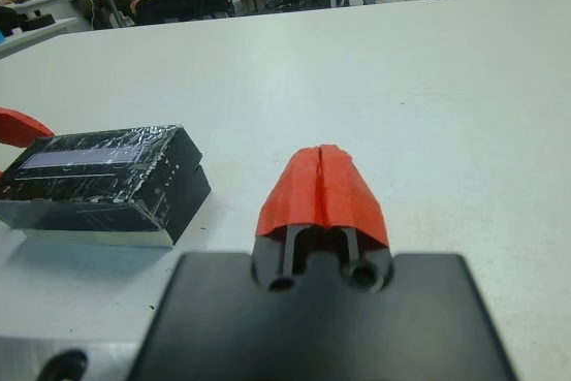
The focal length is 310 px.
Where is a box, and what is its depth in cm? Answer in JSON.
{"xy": [127, 197], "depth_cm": 14.0}
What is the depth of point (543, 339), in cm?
10.9
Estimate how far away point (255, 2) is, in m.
3.29
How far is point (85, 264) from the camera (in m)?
0.16
